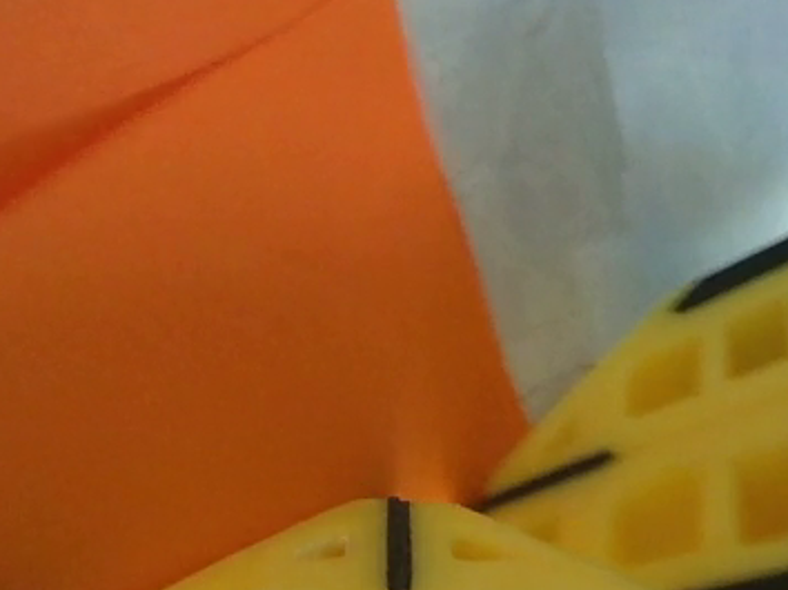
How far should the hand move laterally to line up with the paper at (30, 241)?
Left: 28 mm
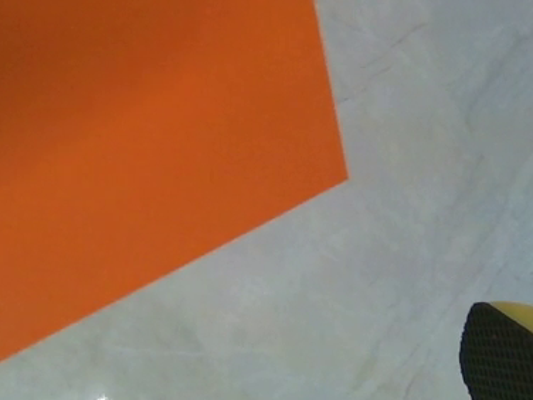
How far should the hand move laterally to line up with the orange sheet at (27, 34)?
Left: 40 mm
